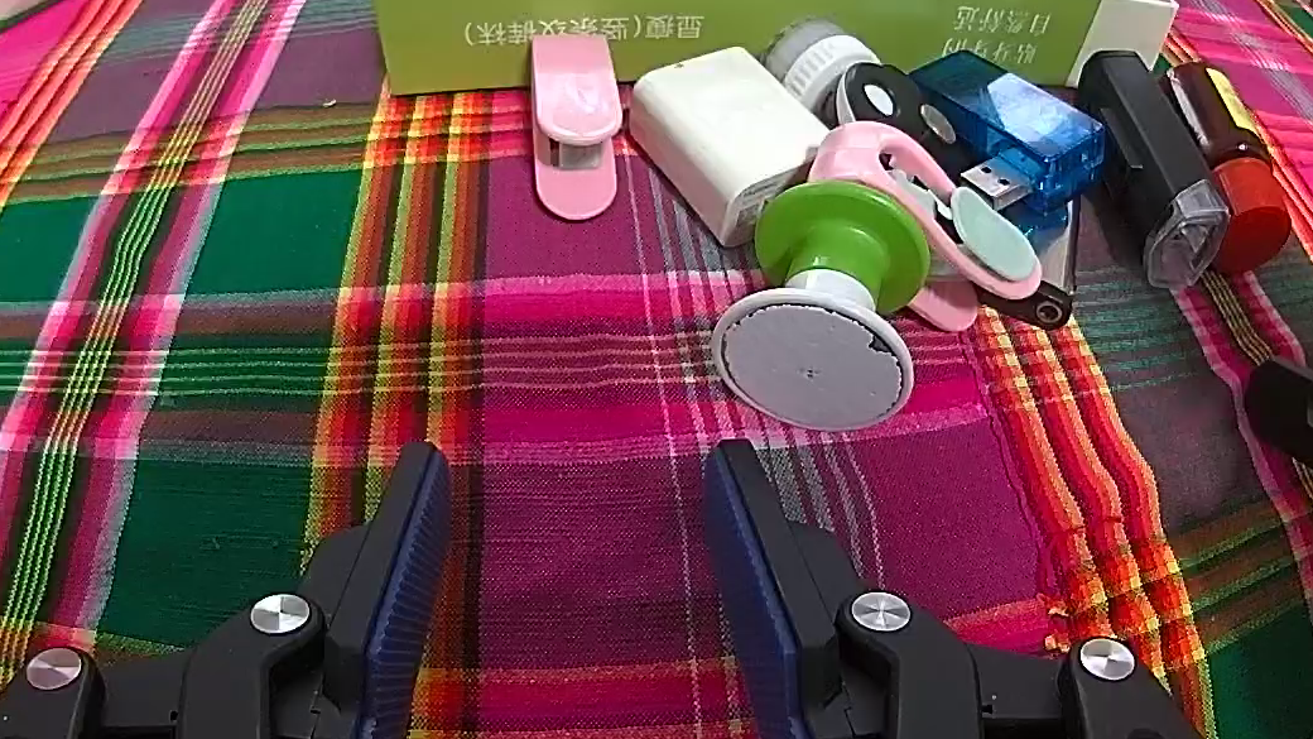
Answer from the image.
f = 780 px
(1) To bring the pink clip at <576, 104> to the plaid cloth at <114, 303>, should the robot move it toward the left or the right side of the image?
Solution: left
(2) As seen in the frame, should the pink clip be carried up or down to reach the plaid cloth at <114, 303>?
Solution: down
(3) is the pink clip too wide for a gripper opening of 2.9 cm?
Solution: No.
